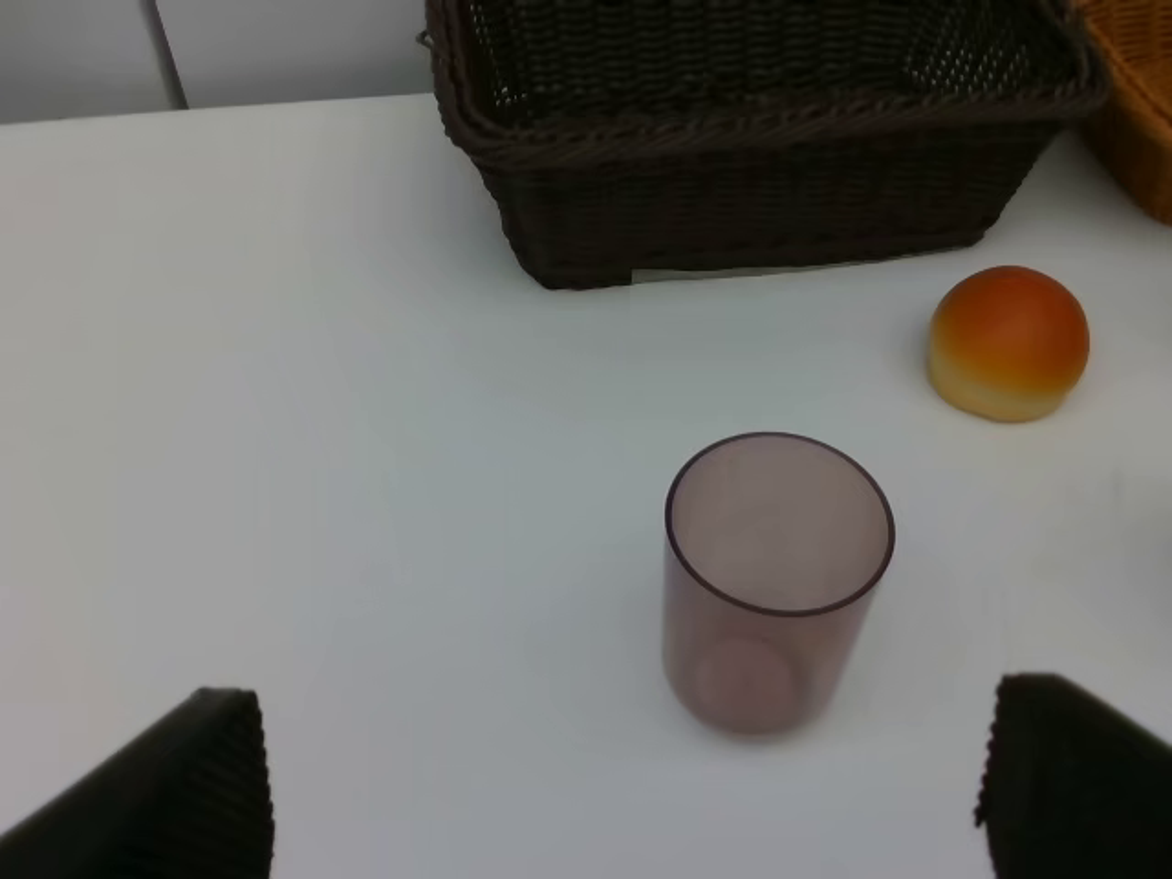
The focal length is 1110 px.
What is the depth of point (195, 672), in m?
0.408
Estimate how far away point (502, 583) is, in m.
0.432
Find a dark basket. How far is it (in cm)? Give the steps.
Location: (689, 136)
Edge pixels: (456, 143), (1046, 143)
Size in the image = 1046 - 456 = 590 px
True size ~ 25.2 cm
Distance from the camera = focal length * true size / size in the image = 1110 * 25.2 / 590 = 47.4 cm
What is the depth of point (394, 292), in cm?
53.8
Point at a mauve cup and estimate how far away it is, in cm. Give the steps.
Location: (779, 522)
Edge pixels: (775, 730), (782, 434)
Size in the image = sqrt((782 - 775)**2 + (730 - 434)**2) = 296 px
True size ~ 10.1 cm
Distance from the camera = focal length * true size / size in the image = 1110 * 10.1 / 296 = 37.9 cm
